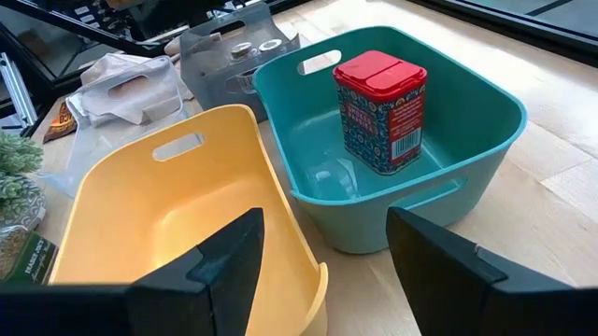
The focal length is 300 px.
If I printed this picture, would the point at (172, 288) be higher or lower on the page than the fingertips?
Lower

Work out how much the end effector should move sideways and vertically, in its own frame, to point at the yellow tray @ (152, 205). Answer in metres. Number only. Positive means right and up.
-0.147, -0.077

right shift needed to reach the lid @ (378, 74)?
Yes

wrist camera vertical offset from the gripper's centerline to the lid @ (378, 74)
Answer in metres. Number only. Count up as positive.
+0.043

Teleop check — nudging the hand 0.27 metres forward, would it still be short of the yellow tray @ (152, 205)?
No

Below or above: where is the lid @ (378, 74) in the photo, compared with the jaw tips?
Above

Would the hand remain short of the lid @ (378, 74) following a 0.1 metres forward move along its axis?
Yes

